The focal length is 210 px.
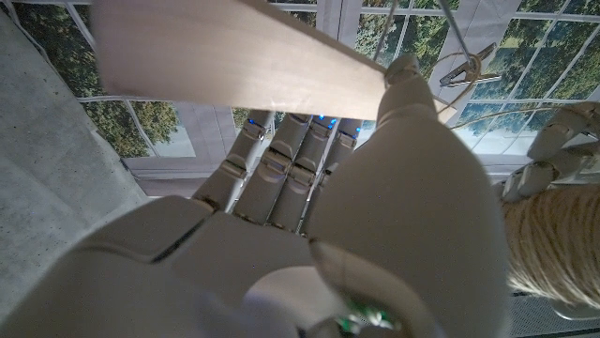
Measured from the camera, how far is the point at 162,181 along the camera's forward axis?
79.7 cm

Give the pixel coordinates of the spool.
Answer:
(555, 253)

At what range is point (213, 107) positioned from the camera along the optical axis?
1.998ft

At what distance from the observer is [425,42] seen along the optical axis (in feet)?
1.74

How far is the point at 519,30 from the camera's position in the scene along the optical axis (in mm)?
533

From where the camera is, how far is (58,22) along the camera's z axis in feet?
1.47

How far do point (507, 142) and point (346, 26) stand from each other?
0.72 m

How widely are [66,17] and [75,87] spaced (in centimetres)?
16.4

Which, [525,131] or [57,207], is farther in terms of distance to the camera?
[525,131]

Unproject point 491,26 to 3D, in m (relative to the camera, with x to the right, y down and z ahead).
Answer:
(0.470, -0.346, 0.521)

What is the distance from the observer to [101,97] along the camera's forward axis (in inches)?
22.24

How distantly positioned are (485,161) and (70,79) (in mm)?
1338

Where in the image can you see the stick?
(234, 57)

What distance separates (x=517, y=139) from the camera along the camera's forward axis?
2.446ft

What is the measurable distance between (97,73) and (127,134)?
174 mm

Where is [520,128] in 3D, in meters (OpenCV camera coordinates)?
(0.744, -0.153, 0.715)

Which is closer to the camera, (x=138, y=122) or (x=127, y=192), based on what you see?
(x=138, y=122)

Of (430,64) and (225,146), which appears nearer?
(430,64)

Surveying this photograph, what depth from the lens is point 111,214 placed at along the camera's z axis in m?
0.75
